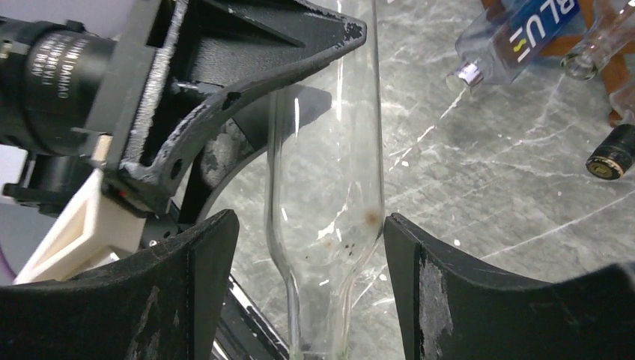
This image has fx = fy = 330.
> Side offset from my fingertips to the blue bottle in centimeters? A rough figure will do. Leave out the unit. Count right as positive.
+19
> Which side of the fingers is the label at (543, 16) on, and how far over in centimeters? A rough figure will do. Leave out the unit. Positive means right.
+23
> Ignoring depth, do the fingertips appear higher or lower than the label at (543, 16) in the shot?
lower
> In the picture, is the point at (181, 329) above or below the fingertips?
below
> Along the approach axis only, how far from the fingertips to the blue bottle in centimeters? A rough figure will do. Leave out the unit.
24
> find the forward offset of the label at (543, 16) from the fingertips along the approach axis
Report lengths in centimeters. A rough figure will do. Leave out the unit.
26
